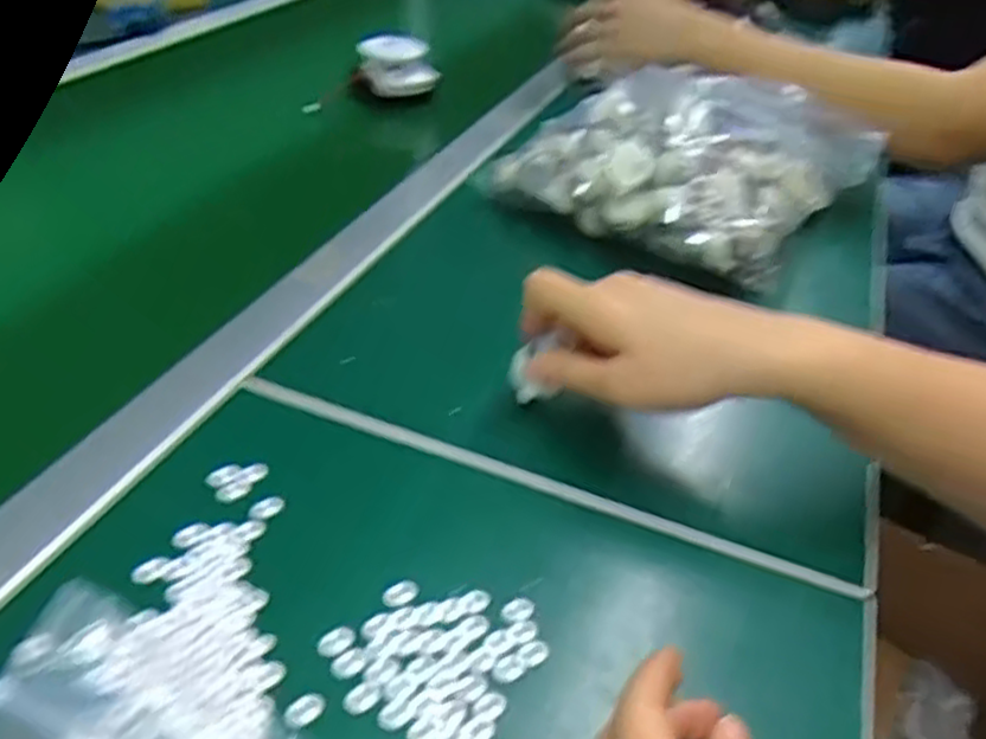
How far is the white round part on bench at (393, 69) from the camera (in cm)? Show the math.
Edges: (357, 74), (441, 74)
Actual size ~ 8.3 cm
Apparent size = 441 - 357 = 84 px
Focal length ~ 820 px
Distance = focal length * actual size / apparent size = 820 * 8.3 / 84 = 81.0 cm
